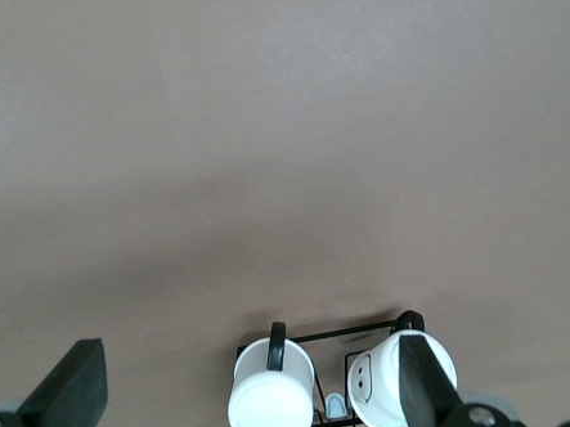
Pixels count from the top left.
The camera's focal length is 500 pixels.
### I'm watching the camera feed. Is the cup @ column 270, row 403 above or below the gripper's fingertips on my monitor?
below

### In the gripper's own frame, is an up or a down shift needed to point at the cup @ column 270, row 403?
down

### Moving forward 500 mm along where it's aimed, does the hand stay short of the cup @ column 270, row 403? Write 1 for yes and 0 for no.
0

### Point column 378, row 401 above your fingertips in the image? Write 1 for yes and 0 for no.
0

